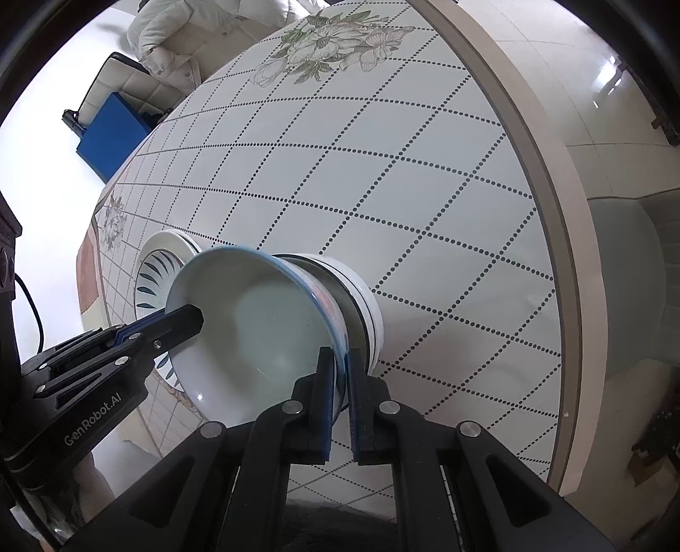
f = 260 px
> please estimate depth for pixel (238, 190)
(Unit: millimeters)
254 mm or so.
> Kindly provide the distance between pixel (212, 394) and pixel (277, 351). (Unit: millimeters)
~52 mm
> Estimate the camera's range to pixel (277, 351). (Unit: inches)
Its depth is about 6.4 in.
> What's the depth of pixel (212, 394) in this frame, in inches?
It's 5.6 in away.
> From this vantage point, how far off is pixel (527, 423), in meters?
0.172 m, roughly.
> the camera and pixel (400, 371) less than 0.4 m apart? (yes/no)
yes
